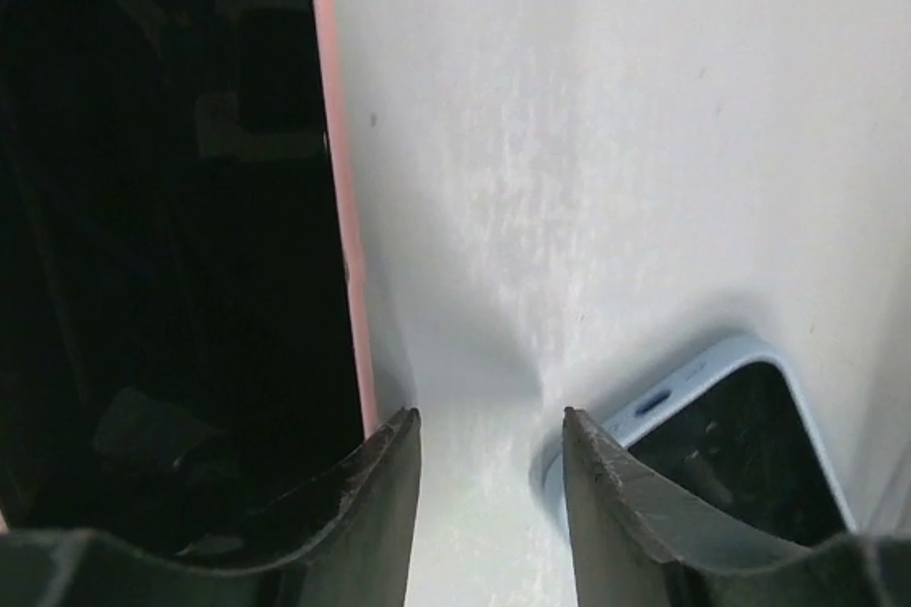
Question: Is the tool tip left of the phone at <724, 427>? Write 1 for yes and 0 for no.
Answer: 1

